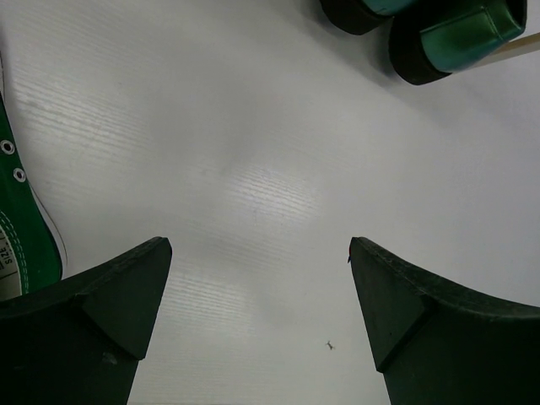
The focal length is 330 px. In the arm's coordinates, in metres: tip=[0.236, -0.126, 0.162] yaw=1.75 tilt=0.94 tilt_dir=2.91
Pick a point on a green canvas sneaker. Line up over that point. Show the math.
Green canvas sneaker: pixel (32, 252)
Going straight down, the gripper lands at: (182, 217)
Error right in the image ~ -0.100 m
Error up in the image ~ -0.011 m
Image right, in the arm's axes = (cos(yaw), sin(yaw)) = (cos(1.75), sin(1.75)) = (-0.178, 0.984)
Image up, in the arm's axes = (-sin(yaw), cos(yaw)) = (-0.984, -0.178)
Move = error right * image right + error up * image up = -0.100 * (-0.178, 0.984) + (-0.011) * (-0.984, -0.178) = (0.029, -0.096) m
New position = tip + move = (0.236, -0.126) + (0.029, -0.096) = (0.265, -0.222) m
Length of the move = sqrt(0.029**2 + (-0.096)**2) = 0.100 m
Lined up already (within 0.02 m)? 0.100 >= 0.02, so no
